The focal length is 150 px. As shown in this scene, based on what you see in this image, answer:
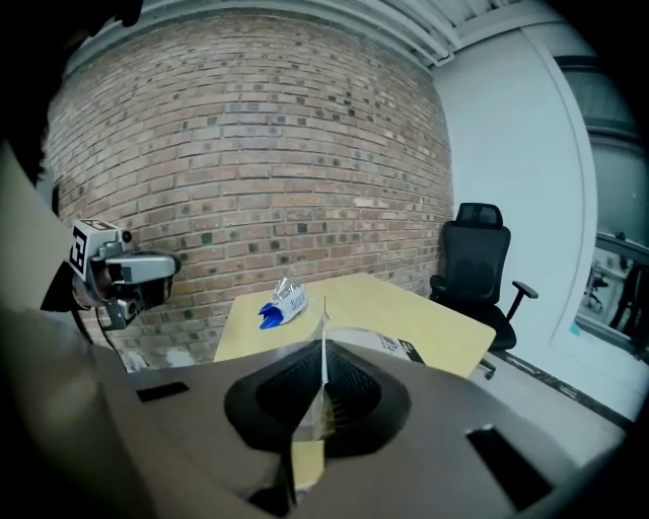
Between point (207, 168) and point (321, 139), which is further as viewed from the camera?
point (321, 139)

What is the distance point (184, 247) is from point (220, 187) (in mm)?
269

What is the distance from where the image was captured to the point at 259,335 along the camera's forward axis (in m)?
0.345

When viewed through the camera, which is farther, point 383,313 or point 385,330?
point 383,313

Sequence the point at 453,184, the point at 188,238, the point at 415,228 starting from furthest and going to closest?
the point at 453,184, the point at 415,228, the point at 188,238

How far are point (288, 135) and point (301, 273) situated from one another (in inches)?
23.21

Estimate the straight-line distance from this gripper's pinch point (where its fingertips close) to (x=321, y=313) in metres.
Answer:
0.339

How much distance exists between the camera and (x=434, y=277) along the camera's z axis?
853 millimetres

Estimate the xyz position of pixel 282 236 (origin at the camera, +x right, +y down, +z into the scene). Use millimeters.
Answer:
(-171, -114, 603)

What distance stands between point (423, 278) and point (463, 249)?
1.209 ft

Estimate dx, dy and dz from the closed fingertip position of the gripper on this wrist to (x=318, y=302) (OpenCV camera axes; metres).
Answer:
(-0.012, 0.073, 0.396)

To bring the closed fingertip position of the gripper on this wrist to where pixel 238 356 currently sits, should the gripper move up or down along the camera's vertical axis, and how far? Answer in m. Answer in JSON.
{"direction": "down", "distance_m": 0.142}

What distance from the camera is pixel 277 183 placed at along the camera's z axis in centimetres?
54.3

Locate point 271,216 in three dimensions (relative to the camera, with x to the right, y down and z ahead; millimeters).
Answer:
(-209, -189, 567)

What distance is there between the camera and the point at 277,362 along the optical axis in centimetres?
7.3

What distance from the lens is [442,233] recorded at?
985 mm

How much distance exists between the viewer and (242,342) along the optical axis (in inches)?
12.51

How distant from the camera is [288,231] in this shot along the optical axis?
0.607 m

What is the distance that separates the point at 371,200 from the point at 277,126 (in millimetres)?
544

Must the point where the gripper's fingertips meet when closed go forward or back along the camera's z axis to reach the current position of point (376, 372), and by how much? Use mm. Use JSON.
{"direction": "back", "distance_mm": 41}

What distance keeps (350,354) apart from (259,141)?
2.329 ft

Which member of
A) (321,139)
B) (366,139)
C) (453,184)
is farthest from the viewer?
(453,184)

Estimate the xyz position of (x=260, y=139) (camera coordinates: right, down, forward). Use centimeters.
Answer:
(-25.0, -48.6, 47.0)

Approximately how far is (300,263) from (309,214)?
0.695 feet

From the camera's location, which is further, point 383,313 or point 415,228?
point 415,228

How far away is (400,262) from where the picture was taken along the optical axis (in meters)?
0.903

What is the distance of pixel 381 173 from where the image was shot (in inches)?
27.88
